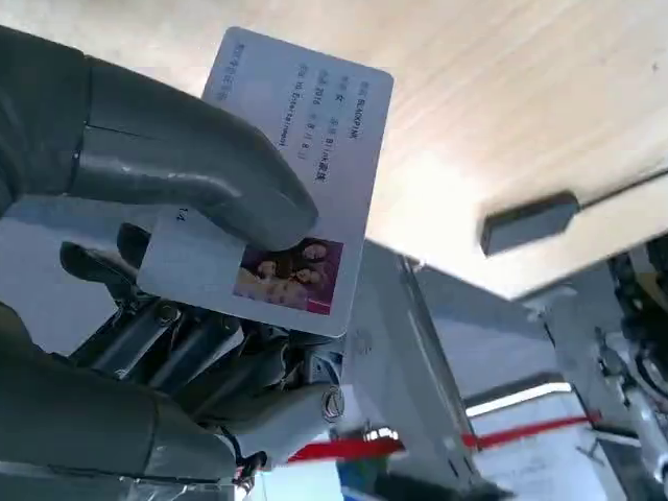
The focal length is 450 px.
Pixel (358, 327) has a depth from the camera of 4.7 feet.
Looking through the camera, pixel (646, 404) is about 5.3 feet away.
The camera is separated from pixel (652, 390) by 5.4 feet.
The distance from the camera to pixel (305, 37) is 0.7 feet.
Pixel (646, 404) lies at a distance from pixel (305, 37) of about 6.2 feet.
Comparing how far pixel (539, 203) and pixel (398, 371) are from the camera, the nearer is pixel (539, 203).
